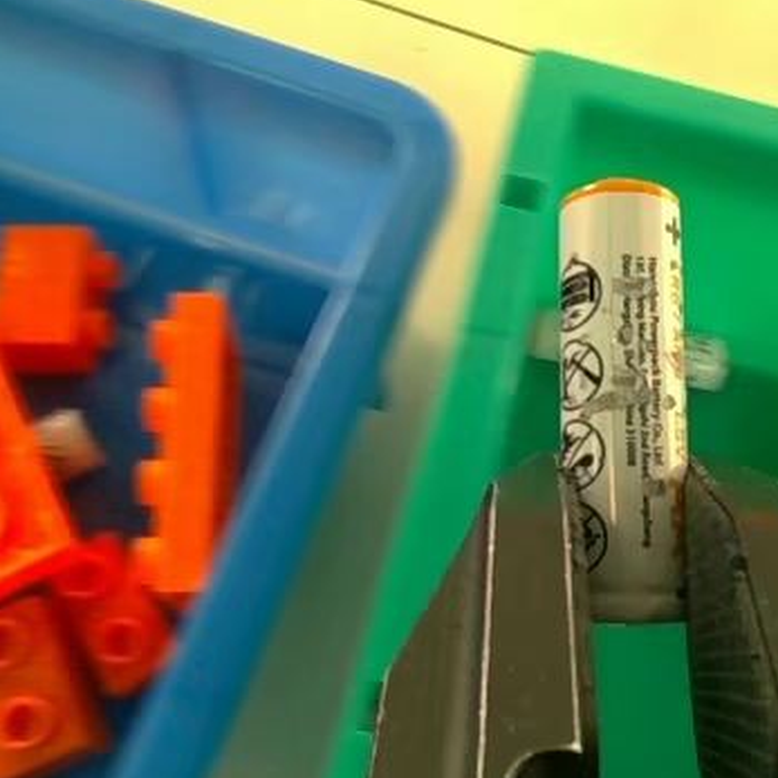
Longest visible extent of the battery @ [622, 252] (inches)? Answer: 2.0 in or so.
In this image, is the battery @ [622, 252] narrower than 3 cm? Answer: Yes.
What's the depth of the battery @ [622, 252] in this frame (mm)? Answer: Its depth is about 98 mm.
